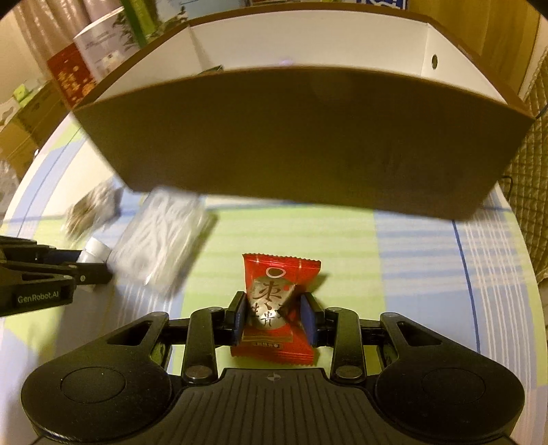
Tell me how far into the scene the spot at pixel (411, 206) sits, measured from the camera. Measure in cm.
roughly 18.2cm
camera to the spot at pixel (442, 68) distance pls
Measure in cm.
roughly 19.7cm
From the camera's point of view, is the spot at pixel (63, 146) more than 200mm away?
yes
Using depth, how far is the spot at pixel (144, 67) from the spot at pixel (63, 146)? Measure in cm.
roughly 30.2cm
